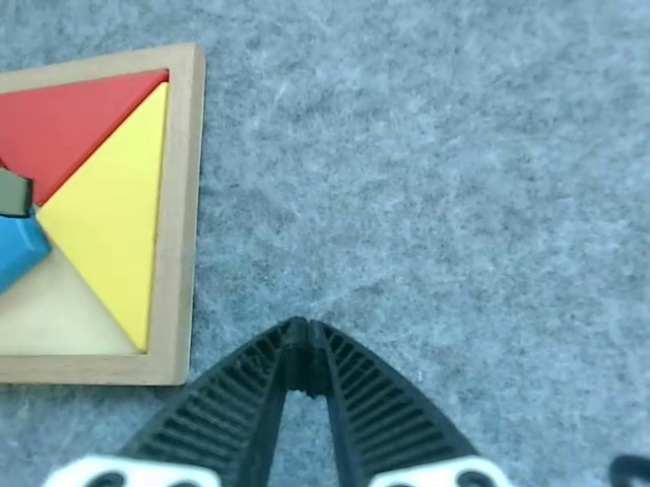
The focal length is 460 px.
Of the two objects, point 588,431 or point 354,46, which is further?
point 354,46

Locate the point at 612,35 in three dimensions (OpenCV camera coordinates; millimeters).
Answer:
(86, -65, 142)

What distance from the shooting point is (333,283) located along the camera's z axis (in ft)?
0.48

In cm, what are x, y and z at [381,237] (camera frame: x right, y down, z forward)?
(1.4, -0.2, 14.5)

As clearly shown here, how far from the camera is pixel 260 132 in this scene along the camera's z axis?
0.531ft

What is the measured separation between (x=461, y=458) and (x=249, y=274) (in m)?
0.09

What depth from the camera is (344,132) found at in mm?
155

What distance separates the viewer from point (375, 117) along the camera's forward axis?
0.504ft

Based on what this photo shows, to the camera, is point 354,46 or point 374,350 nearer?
point 374,350

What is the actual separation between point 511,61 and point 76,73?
15.6 cm

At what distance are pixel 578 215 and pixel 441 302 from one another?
0.05 meters

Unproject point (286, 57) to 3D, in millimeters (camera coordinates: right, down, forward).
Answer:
(-18, -67, 166)

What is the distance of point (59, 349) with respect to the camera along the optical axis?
158 millimetres

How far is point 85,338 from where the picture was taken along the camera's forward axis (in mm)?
157

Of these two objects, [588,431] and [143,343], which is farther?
[143,343]

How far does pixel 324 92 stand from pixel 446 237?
0.217 feet

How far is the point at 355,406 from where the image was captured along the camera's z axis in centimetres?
9.3

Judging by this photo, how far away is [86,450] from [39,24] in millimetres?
174

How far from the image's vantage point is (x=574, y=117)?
0.460 feet

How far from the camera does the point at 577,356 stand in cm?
12.8

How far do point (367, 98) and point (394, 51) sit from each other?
0.02 meters
